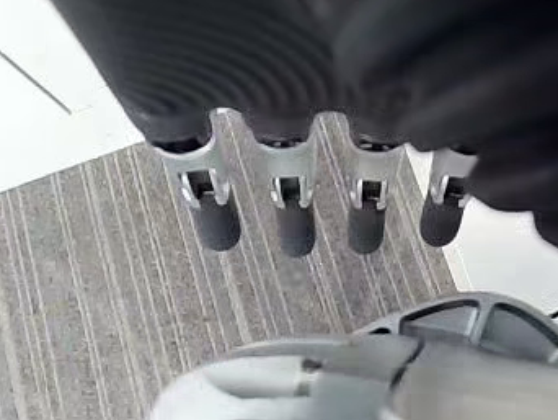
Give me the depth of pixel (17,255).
approx. 27in
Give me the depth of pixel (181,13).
approx. 3in
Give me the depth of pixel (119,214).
approx. 26in
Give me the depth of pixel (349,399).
approx. 4in
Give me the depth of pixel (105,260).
approx. 26in
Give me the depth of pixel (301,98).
approx. 3in
